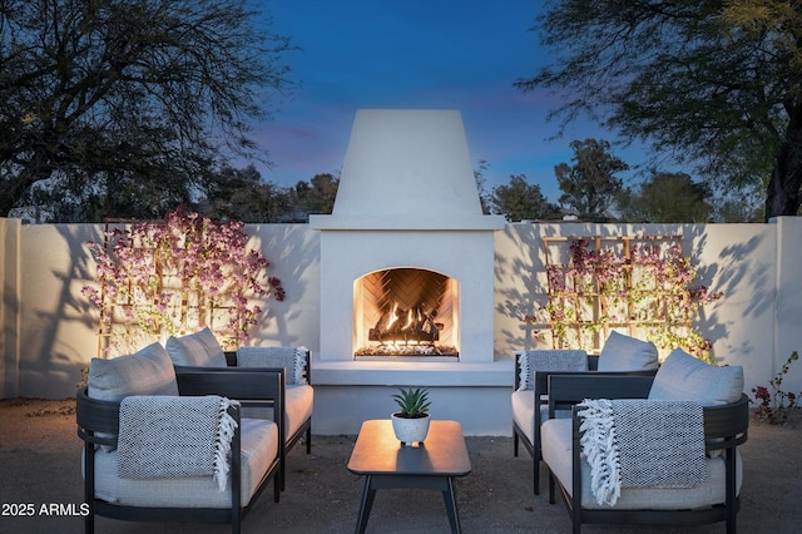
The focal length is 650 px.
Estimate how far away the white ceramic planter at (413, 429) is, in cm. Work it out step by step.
Opposite edges: (391, 422), (430, 422)
True size: about 19.5 cm
Apparent size = 430 - 391 = 39 px
Depth = focal length * true size / apparent size = 650 * 19.5 / 39 = 325.0 cm
